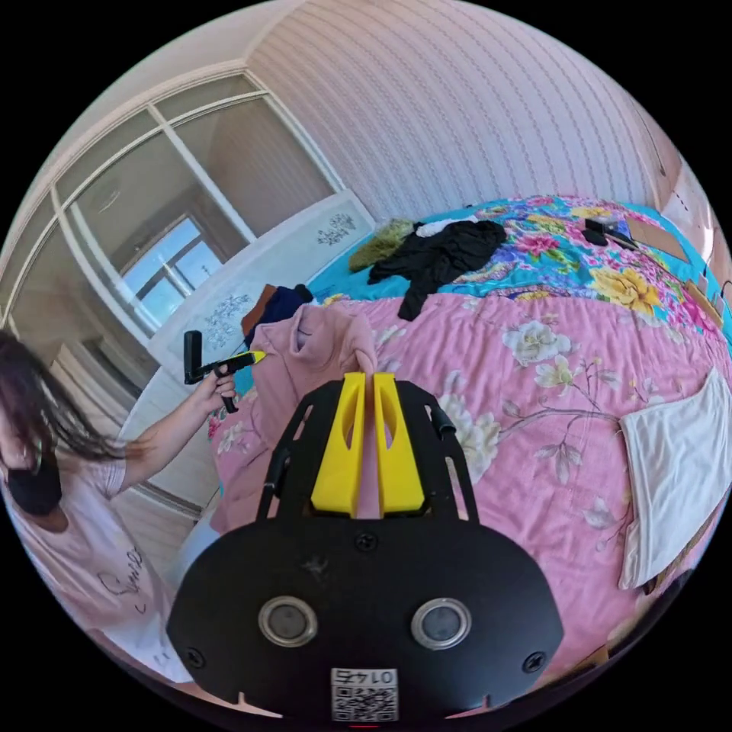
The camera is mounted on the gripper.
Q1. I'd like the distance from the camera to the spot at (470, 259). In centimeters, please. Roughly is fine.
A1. The spot at (470, 259) sits about 55 cm away.

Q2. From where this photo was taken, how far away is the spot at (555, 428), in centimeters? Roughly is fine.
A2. Estimated at 21 cm.

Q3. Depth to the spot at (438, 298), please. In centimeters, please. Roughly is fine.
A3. 51 cm.

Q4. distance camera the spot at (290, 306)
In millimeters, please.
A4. Approximately 658 mm.

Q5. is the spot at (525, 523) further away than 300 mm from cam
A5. No

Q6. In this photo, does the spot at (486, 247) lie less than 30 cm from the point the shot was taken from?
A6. No

